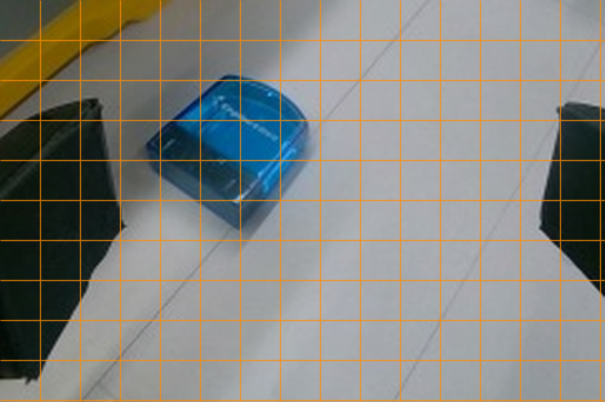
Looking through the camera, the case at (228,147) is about twenty-three centimetres away.
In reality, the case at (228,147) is six centimetres wide.
